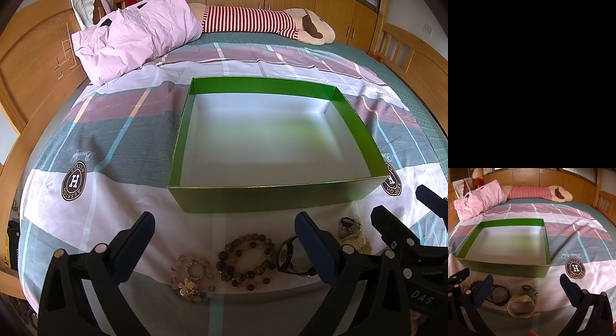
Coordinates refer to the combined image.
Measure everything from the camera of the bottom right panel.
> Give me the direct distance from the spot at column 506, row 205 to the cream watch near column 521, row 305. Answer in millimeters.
763 millimeters
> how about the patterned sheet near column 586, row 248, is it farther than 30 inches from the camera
No
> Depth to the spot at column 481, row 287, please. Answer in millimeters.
69 millimeters
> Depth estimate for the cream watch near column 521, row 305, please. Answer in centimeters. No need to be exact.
17 centimeters
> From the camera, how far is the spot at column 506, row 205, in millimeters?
623 millimeters
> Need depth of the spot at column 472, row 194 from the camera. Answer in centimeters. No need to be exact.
40 centimeters
